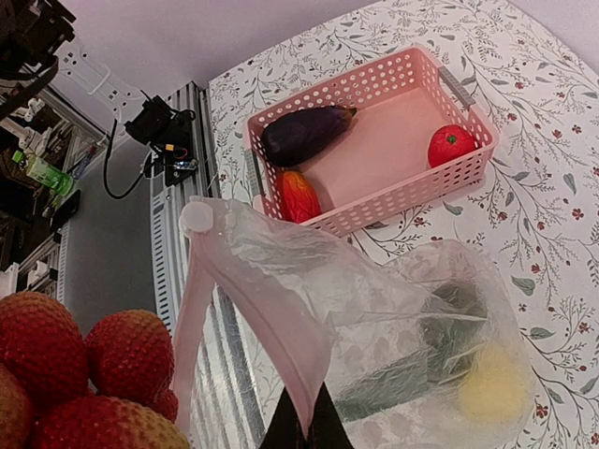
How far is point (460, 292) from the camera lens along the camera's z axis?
28.2 centimetres

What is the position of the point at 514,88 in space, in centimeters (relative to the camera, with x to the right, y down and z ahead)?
(33.9, -21.2, 39.7)

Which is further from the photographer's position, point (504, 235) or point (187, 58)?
point (187, 58)

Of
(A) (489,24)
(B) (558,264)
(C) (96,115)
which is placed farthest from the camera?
(C) (96,115)

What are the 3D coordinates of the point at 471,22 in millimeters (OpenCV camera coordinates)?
(335, -392, 480)

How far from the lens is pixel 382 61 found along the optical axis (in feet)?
1.347

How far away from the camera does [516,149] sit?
1.194ft

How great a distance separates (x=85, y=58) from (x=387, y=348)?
53.4cm

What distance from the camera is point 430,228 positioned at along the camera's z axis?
37.3cm

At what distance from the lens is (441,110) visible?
41.9 centimetres

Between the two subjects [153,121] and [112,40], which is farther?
[112,40]

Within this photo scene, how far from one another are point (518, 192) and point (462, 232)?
9.7 centimetres

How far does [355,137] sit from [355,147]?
0.018 meters

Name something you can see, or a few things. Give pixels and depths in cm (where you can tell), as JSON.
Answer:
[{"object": "bag", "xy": [412, 318], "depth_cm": 27.3}, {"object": "pale pink zipper", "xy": [272, 327]}, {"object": "yellow lemon", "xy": [491, 383], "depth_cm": 22.3}, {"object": "green cucumber", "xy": [412, 374], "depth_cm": 25.2}]

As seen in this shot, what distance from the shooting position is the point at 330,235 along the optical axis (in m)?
0.376

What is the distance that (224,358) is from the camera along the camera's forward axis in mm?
404

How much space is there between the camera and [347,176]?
1.453ft

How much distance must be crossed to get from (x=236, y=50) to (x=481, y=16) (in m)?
0.564
